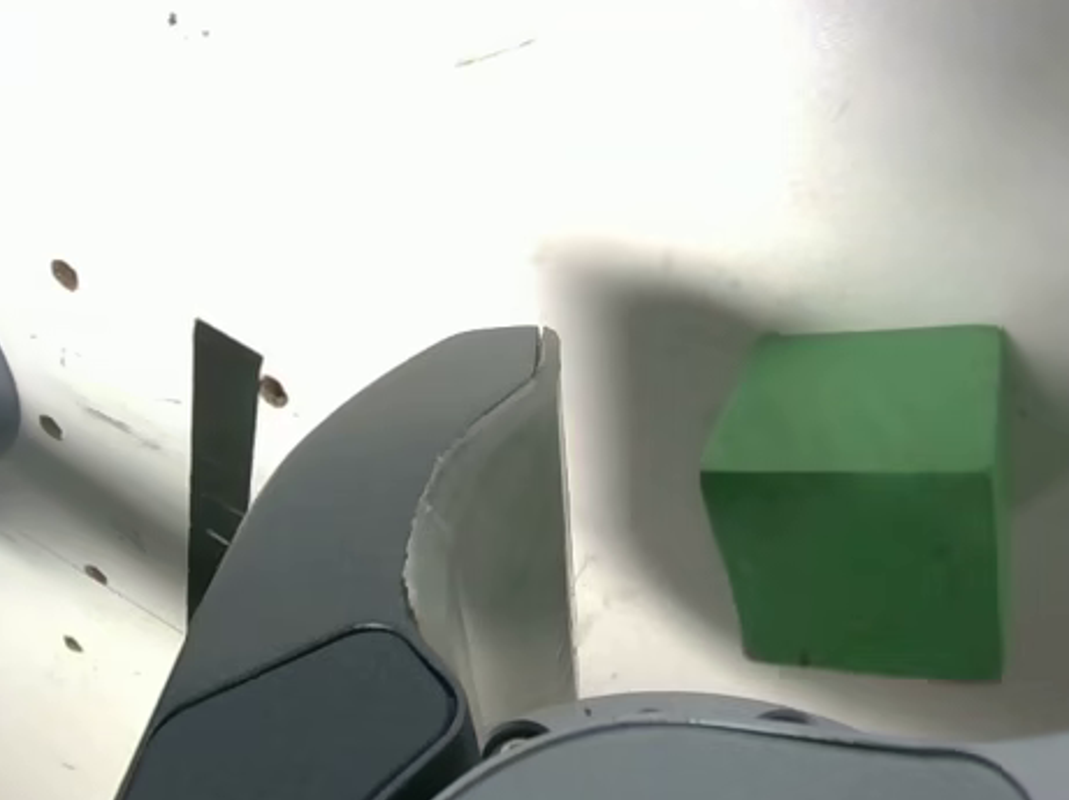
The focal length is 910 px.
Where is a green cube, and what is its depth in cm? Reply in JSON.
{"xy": [852, 464], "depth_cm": 12.3}
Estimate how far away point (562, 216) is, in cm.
16.5
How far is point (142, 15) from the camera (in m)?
0.177
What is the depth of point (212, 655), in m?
0.074
